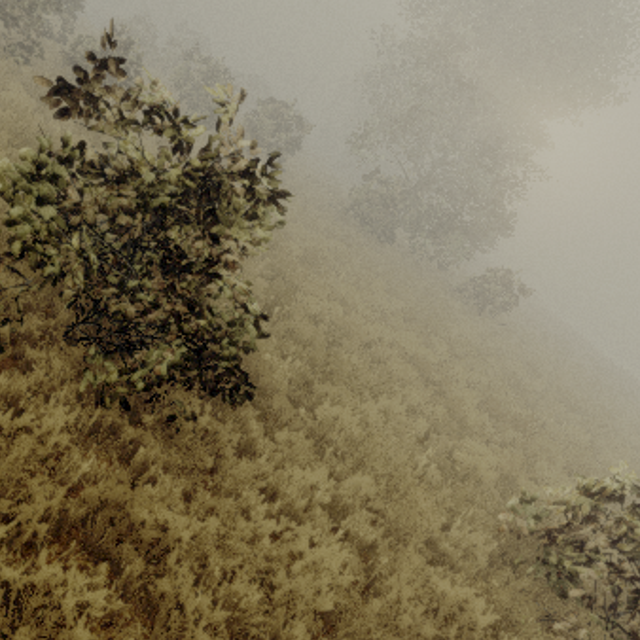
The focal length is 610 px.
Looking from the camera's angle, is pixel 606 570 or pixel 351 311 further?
pixel 351 311

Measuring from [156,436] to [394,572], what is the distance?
256cm

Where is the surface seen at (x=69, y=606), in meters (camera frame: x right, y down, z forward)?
(-1.35, 1.54, 3.08)

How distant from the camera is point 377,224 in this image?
25144 mm

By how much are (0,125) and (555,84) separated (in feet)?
72.4

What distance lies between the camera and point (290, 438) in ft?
21.6

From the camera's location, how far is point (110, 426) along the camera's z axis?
17.2ft

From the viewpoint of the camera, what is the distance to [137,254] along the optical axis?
515 centimetres

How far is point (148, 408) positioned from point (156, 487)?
0.95 meters

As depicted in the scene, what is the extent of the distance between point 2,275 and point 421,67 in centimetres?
2111

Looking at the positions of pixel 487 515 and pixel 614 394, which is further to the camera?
pixel 614 394

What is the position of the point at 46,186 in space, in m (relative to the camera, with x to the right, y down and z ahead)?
(-2.02, -0.98, 4.29)

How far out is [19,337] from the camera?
5496mm

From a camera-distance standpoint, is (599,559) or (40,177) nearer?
(40,177)

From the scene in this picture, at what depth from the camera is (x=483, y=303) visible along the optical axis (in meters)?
25.1

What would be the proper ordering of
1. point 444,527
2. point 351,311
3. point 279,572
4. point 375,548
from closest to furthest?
point 279,572, point 375,548, point 444,527, point 351,311

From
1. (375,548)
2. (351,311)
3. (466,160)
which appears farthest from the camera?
(466,160)

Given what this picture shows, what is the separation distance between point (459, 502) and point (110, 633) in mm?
4988

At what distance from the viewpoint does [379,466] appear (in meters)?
6.94

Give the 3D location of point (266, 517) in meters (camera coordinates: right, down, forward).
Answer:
(-0.52, 1.83, 5.50)

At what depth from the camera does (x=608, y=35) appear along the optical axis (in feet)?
83.9

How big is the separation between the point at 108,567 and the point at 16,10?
15.7 meters

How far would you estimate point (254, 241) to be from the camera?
16.6 ft
